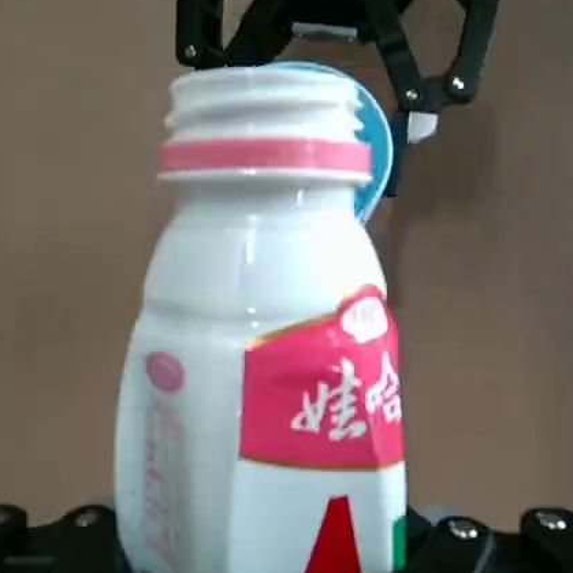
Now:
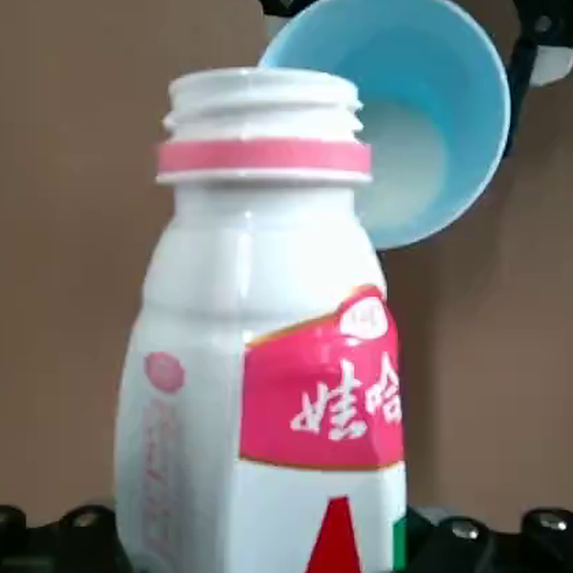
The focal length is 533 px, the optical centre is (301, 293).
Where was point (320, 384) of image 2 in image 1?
moved
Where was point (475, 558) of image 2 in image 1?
on the gripper
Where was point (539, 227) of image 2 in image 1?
[439, 279]
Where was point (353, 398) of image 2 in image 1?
moved
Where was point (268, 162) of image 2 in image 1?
moved
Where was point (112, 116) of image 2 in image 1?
[79, 179]
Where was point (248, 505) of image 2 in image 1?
moved
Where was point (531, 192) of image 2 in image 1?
[431, 250]
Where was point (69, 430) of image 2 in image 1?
out of view
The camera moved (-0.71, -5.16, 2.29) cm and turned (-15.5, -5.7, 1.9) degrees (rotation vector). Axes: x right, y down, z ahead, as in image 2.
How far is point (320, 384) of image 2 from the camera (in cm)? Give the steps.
Match in image 1: it moved, so can't triangulate
Depth ≈ 8.2 cm
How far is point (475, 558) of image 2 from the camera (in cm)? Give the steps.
Match in image 1: it moves with the camera, so can't triangulate
Depth ≈ 9.4 cm
